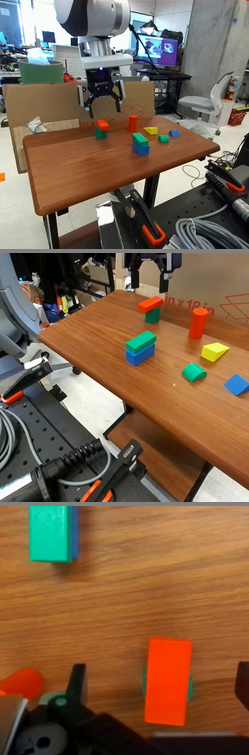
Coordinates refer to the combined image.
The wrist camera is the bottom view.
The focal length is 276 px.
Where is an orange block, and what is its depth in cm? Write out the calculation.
Location: (167, 681)
Edge pixels: (164, 723), (170, 638)
Apparent size = √((170 − 164)² + (723 − 638)²) = 85 px
Physical size ≈ 6.1 cm
Distance from the camera = focal length × physical size / apparent size = 276 × 6.1 / 85 = 19.8 cm
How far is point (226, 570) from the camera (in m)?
0.230
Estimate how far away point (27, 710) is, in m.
0.111
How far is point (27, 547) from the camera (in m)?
0.248
